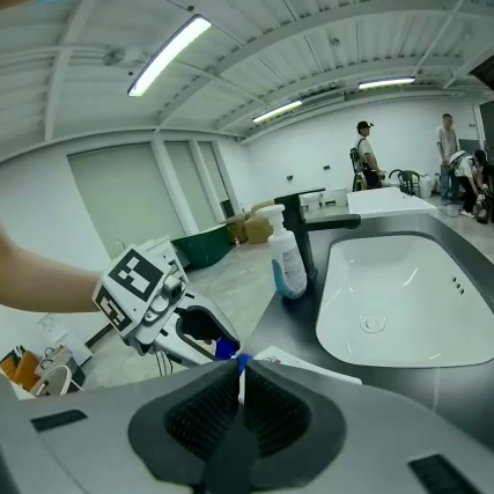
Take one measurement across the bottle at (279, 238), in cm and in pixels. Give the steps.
Actual span ≈ 16.7 cm
Edges: (271, 205), (295, 297)
Span in pixels = sqrt((295 - 271)^2 + (297 - 205)^2) = 95 px
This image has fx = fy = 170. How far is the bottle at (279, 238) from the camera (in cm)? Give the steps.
Depth = focal length * actual span / span in pixels = 170 * 16.7 / 95 = 29.9 cm
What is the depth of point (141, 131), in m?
2.438
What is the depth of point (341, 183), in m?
4.105
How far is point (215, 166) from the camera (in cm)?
407.6
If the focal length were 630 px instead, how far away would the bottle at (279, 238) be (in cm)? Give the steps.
Depth = focal length * actual span / span in pixels = 630 * 16.7 / 95 = 110.7 cm
